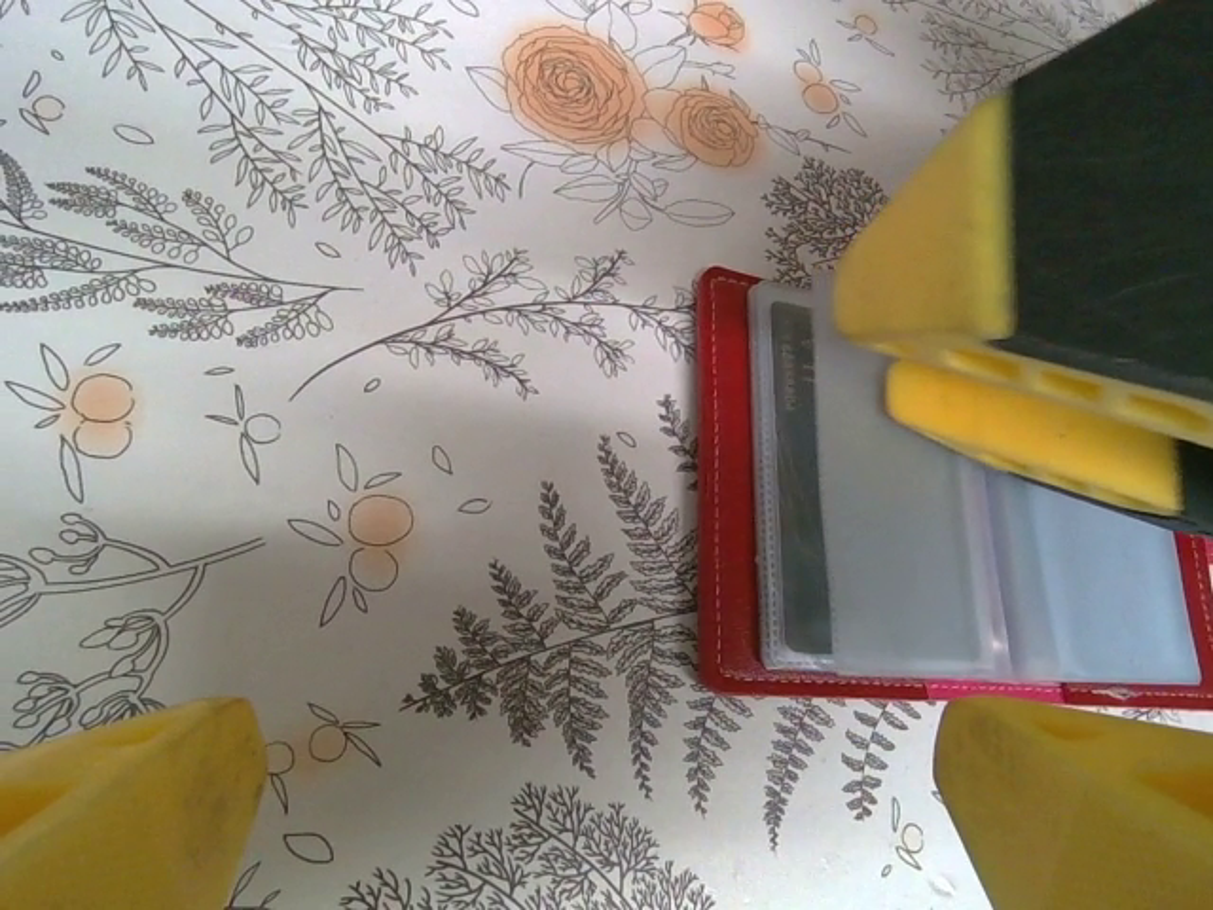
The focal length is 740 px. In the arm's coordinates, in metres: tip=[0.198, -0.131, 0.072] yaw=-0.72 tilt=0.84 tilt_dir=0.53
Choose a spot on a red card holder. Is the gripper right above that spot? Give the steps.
Red card holder: at (730, 668)
Spot straight below the gripper: (525, 720)
Error right in the picture ≈ 0.043 m
Error up in the picture ≈ 0.010 m
Picture right, in the arm's axes = (cos(yaw), sin(yaw)) = (cos(-0.72), sin(-0.72)) = (0.752, -0.659)
Picture up, in the arm's axes = (-sin(yaw), cos(yaw)) = (0.659, 0.752)
Move = error right · picture right + error up · picture up = 0.043 · (0.752, -0.659) + 0.010 · (0.659, 0.752) = (0.039, -0.021) m
Target = tip + move = (0.198, -0.131) + (0.039, -0.021) = (0.237, -0.152) m
Distance to move = √(0.039² + (-0.021)²) = 0.044 m
Lined up (within 0.02 m)? 0.044 ≥ 0.02, so no
